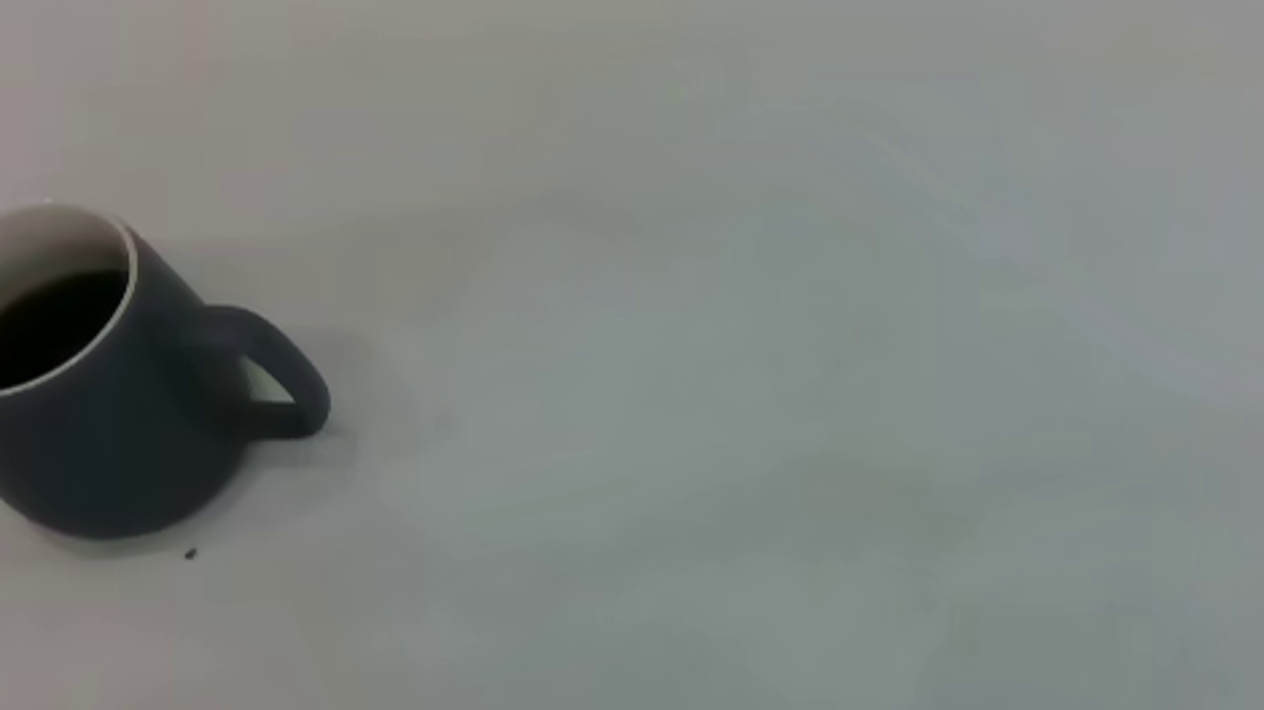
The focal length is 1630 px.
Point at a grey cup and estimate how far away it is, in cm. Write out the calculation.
Location: (84, 399)
Edges: (17, 508), (176, 275)
Apparent size = sqrt((176 - 17)^2 + (508 - 275)^2) = 282 px
Real size: about 9.4 cm
Distance from the camera = focal length * real size / apparent size = 1630 * 9.4 / 282 = 54.3 cm
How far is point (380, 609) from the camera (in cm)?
55.0
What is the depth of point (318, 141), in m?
0.66
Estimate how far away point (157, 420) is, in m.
0.53
